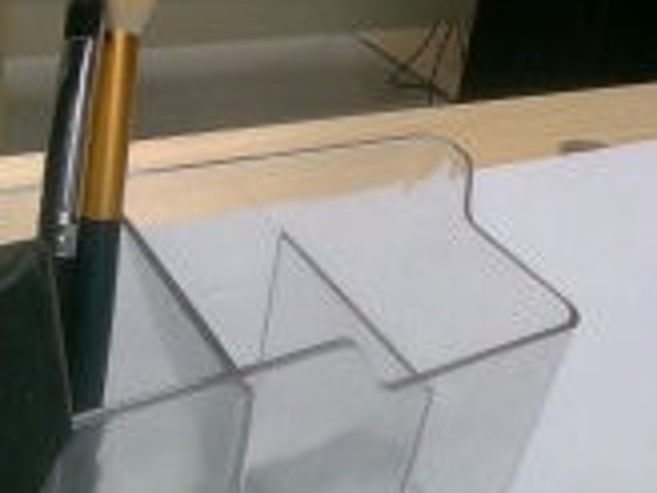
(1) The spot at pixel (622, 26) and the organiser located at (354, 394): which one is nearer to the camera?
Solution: the organiser located at (354, 394)
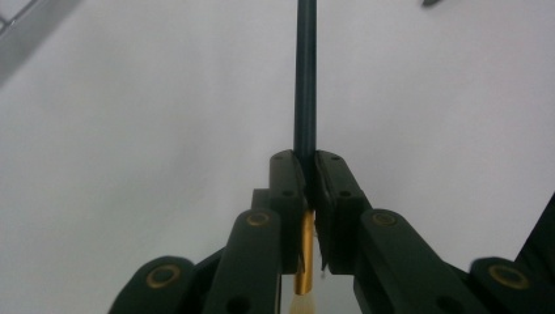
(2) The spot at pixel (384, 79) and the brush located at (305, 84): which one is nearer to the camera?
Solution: the brush located at (305, 84)
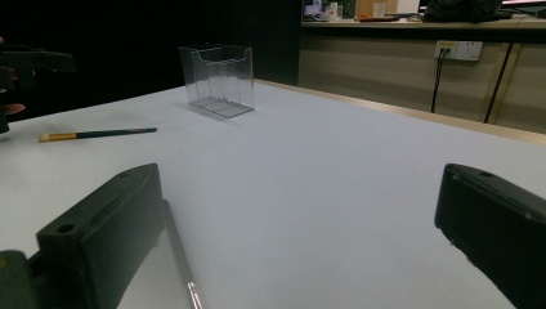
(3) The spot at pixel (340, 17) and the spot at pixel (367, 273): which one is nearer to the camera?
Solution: the spot at pixel (367, 273)
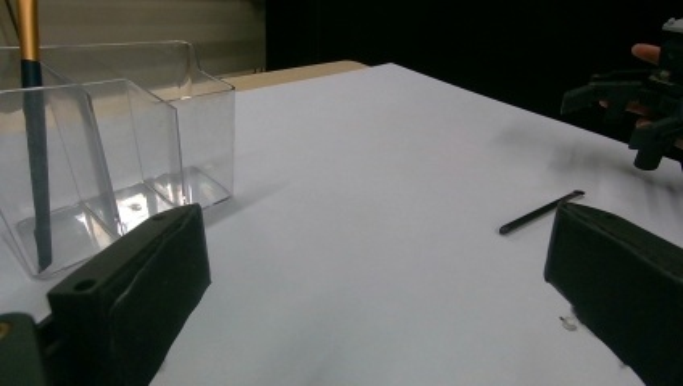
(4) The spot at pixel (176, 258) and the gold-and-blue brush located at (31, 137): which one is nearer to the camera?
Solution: the spot at pixel (176, 258)
